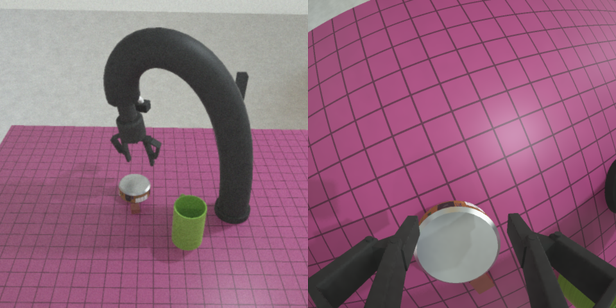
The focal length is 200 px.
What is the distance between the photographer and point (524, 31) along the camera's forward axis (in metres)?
0.223

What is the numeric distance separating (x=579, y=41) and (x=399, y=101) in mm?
273

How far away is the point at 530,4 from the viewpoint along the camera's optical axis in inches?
8.91

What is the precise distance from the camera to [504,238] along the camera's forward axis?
212 mm

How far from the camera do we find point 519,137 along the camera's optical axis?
217mm

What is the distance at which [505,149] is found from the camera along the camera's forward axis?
0.215 meters

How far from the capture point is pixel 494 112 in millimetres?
214

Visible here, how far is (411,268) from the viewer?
19.9 cm

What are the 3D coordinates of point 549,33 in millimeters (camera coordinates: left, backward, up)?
(-122, -227, 170)

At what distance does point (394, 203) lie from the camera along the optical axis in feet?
0.654

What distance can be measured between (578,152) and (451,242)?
0.616 ft

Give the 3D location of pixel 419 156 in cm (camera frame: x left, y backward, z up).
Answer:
(4.4, -20.4, -0.2)

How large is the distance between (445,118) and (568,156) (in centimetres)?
15.7

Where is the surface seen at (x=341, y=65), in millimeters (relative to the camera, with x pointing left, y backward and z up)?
(146, -195, 107)

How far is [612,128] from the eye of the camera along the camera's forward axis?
9.27 inches

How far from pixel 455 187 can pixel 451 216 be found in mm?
41
